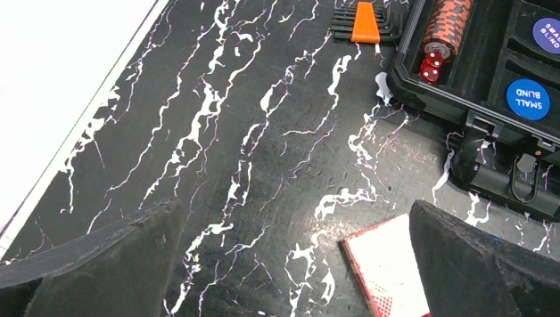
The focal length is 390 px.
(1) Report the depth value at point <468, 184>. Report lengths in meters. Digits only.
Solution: 0.374
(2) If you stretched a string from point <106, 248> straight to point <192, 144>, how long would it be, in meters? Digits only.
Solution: 0.298
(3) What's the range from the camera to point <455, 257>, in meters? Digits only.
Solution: 0.104
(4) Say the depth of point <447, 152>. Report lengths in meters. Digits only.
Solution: 0.394
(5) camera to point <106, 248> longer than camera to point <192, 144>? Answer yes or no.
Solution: no
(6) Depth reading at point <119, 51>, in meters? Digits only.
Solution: 0.414
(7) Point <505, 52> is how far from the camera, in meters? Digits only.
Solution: 0.401
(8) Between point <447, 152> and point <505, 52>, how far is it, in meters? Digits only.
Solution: 0.128
